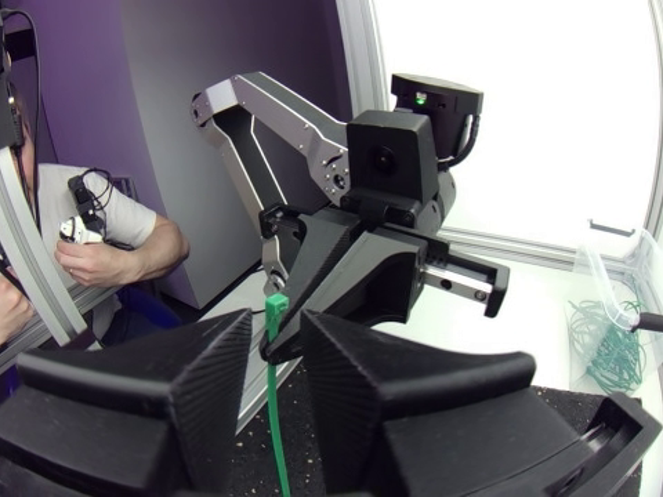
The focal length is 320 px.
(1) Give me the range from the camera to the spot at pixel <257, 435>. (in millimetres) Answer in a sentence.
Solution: It's about 343 millimetres away.
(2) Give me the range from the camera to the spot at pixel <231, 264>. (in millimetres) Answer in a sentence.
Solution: It's about 1764 millimetres away.
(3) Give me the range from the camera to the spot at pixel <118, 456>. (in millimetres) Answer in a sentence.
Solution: It's about 29 millimetres away.
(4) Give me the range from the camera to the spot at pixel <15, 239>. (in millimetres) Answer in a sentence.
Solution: It's about 123 millimetres away.
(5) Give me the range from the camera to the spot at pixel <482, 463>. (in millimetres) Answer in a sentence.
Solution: It's about 29 millimetres away.
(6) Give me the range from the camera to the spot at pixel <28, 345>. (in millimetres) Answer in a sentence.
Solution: It's about 381 millimetres away.
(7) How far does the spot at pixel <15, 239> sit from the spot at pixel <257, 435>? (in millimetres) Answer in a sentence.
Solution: I get 348 millimetres.
